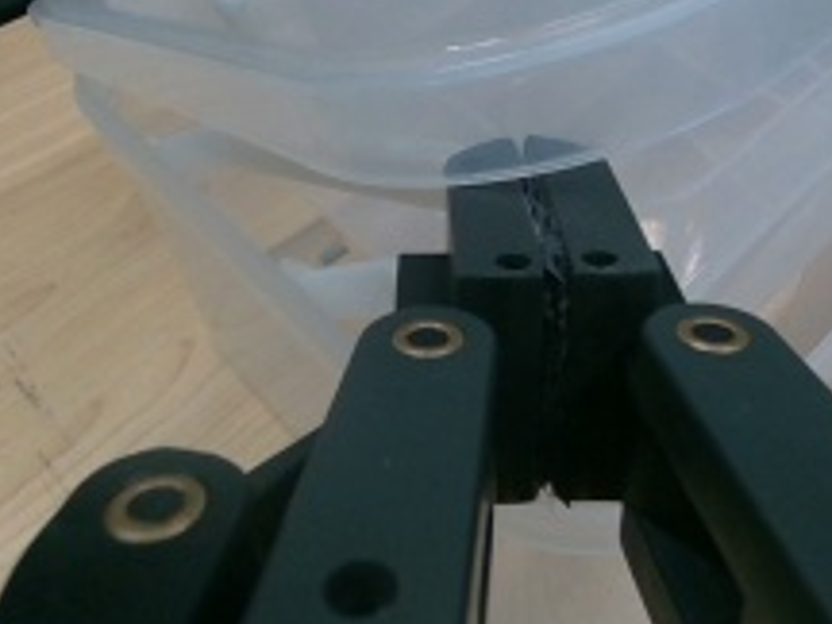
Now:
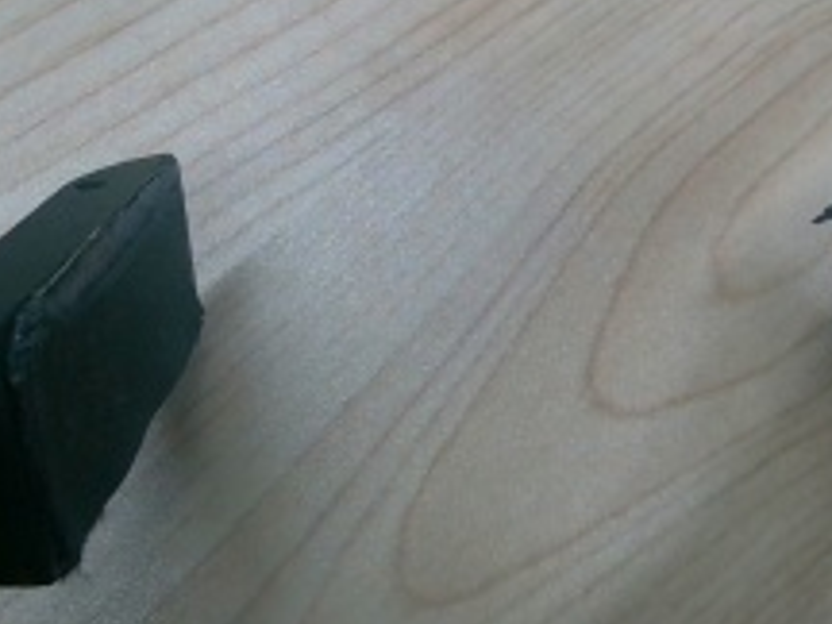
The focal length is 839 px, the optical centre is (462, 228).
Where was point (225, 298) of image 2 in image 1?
out of view
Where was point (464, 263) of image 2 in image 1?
out of view
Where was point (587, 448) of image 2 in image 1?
out of view
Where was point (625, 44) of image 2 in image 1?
out of view
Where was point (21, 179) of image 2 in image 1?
out of view
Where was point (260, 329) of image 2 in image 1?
out of view
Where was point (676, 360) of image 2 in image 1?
out of view
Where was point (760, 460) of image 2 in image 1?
out of view
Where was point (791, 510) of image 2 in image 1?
out of view
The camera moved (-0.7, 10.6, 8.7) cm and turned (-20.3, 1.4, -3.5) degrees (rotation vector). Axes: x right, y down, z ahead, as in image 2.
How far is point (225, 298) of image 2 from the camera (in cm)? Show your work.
In image 1: out of view, so can't triangulate
Depth by eye ≈ 11.1 cm
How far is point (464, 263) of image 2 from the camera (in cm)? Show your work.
In image 1: out of view, so can't triangulate
Depth by eye ≈ 11.2 cm
